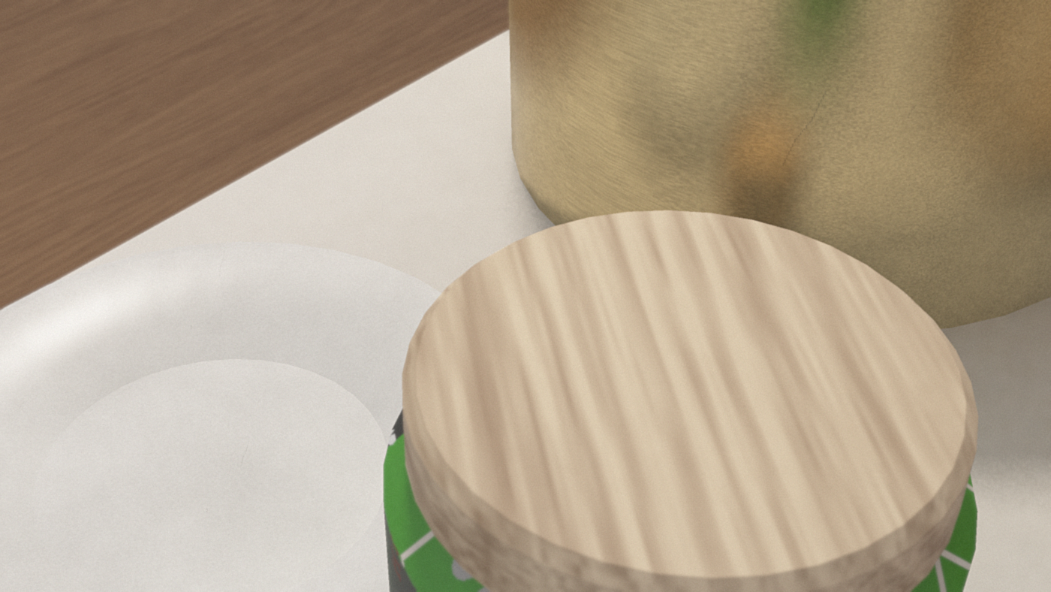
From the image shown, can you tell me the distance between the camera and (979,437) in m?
0.37

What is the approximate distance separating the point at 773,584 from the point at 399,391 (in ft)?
0.66

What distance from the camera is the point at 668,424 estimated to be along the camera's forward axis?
0.20 metres

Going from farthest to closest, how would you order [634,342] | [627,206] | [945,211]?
[627,206]
[945,211]
[634,342]

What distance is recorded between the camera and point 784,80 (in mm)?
356

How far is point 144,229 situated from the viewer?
72.06 inches

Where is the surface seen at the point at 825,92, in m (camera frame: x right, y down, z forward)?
(0.072, -0.049, 0.355)

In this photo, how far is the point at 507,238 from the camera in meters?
0.43

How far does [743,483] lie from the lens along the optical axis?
189mm

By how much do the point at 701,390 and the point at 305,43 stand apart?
2065mm

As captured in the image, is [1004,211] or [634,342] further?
[1004,211]

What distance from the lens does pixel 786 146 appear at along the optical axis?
367 mm

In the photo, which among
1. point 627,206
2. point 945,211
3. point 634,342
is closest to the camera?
point 634,342

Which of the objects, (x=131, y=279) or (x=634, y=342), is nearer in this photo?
(x=634, y=342)

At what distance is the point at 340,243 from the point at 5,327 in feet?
0.32

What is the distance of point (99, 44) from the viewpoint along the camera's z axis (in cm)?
219.0

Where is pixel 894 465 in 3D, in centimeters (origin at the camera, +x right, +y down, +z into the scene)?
(4.8, 2.2, 19.2)

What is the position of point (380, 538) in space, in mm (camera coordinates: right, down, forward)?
(-33, 54, 332)

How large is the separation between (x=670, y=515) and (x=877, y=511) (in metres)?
0.03

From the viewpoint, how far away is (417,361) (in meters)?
0.21

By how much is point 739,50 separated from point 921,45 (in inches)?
1.66

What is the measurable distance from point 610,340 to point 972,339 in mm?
218
